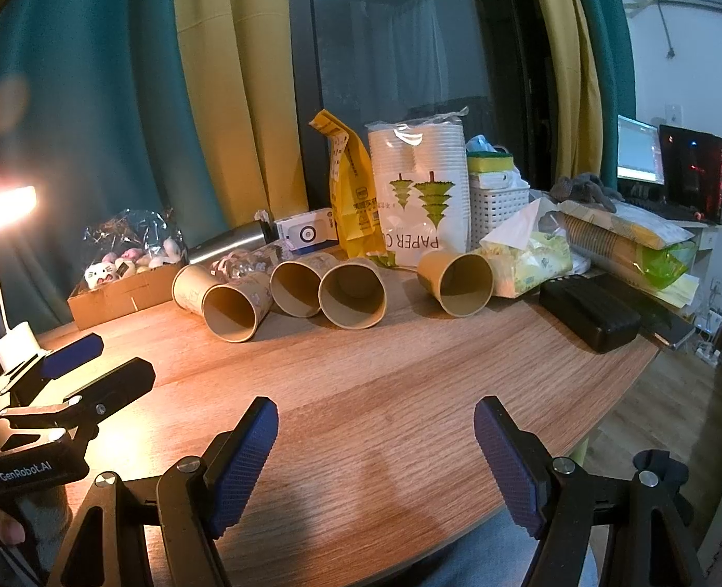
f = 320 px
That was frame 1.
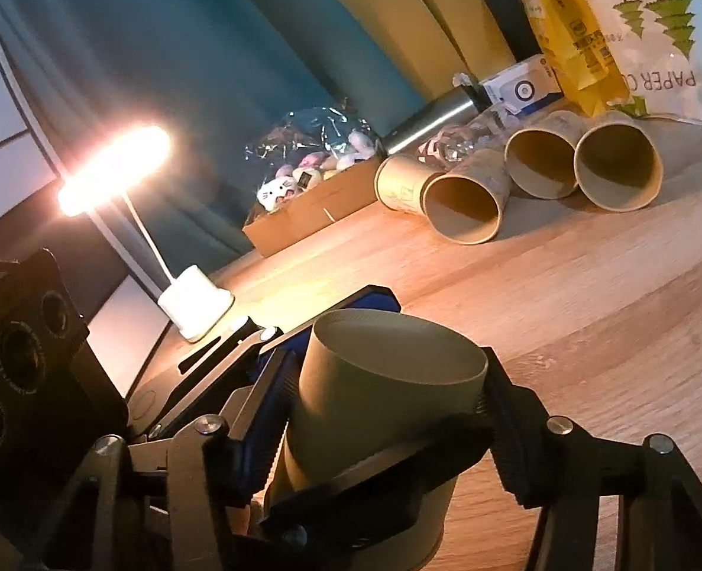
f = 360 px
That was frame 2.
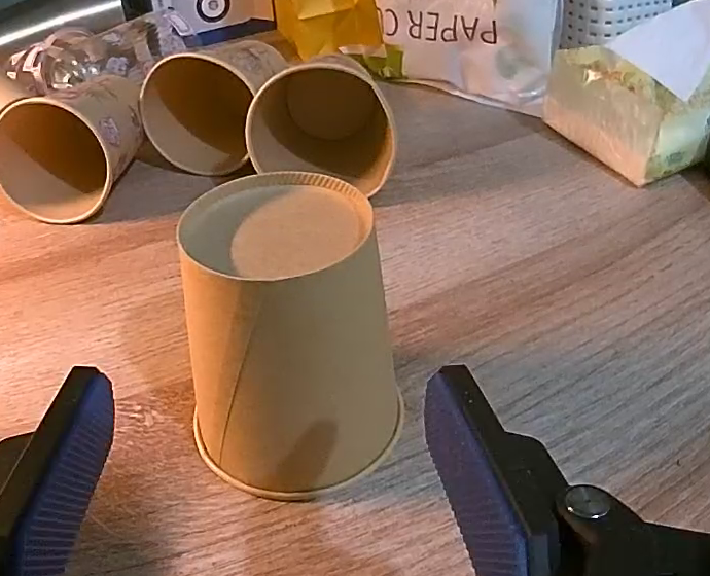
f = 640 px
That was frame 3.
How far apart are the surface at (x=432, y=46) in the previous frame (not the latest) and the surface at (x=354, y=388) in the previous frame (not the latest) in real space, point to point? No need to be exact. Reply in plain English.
A string stretched from the surface at (x=432, y=46) in the previous frame (not the latest) to the surface at (x=354, y=388) in the previous frame (not the latest) would measure 53 cm.
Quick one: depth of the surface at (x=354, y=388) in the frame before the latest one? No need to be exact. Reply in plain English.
The z-distance from the camera to the surface at (x=354, y=388) in the frame before the latest one is 8 cm.
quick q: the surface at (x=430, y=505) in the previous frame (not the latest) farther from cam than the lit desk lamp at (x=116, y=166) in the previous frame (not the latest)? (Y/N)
N.
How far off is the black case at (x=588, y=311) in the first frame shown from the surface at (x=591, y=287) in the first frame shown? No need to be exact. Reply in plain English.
The Euclidean distance from the surface at (x=591, y=287) in the first frame shown to the black case at (x=588, y=311) in the first frame shown measures 6 cm.
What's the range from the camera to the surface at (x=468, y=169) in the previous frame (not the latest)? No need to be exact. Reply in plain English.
The surface at (x=468, y=169) in the previous frame (not the latest) lies at roughly 28 cm from the camera.
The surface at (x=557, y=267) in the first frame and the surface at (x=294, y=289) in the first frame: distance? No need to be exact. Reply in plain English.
The surface at (x=557, y=267) in the first frame and the surface at (x=294, y=289) in the first frame are 33 cm apart.
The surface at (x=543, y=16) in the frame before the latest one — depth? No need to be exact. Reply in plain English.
The surface at (x=543, y=16) in the frame before the latest one has a depth from the camera of 30 cm.
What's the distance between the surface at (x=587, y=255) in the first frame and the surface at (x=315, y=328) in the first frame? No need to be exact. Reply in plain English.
The surface at (x=587, y=255) in the first frame and the surface at (x=315, y=328) in the first frame sit about 40 cm from each other.
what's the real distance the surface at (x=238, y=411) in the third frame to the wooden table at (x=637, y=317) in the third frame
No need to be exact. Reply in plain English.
The distance of the surface at (x=238, y=411) in the third frame from the wooden table at (x=637, y=317) in the third frame is about 16 cm.
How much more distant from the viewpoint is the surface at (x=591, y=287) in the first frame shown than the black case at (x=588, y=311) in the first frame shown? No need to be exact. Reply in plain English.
The distance from the camera to the surface at (x=591, y=287) in the first frame shown exceeds that to the black case at (x=588, y=311) in the first frame shown by 4 cm.
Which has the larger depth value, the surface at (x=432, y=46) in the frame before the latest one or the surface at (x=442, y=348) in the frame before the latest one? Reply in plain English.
Of the two, the surface at (x=432, y=46) in the frame before the latest one and the surface at (x=442, y=348) in the frame before the latest one, the farther is the surface at (x=432, y=46) in the frame before the latest one.
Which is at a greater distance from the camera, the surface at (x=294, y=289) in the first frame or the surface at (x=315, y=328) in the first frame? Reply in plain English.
Checking the surface at (x=294, y=289) in the first frame against the surface at (x=315, y=328) in the first frame, the farther from the camera turns out to be the surface at (x=294, y=289) in the first frame.
